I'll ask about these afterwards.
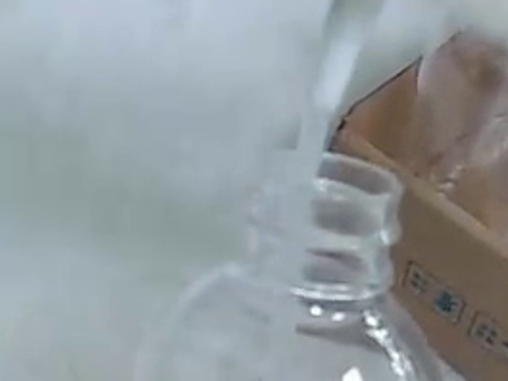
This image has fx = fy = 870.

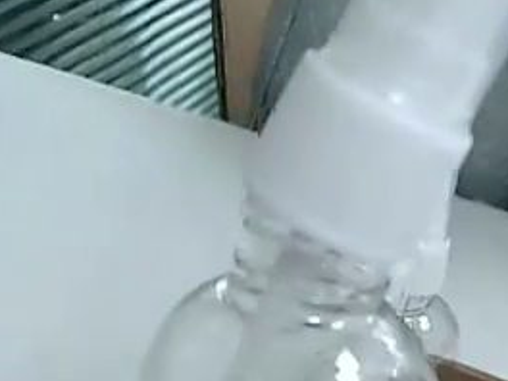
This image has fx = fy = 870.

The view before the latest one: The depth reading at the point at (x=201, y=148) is 297 mm.
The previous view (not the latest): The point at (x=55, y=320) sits 247 mm from the camera.
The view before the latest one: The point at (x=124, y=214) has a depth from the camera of 276 mm.
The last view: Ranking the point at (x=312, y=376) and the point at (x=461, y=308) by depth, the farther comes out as the point at (x=461, y=308).
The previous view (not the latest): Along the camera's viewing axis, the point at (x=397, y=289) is 232 mm out.
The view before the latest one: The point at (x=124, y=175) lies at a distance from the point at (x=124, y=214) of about 17 mm.
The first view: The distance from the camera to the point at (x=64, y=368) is 236 mm.
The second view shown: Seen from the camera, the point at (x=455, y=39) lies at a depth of 83 mm.
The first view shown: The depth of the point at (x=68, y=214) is 274 mm.
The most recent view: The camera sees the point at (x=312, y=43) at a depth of 507 mm.
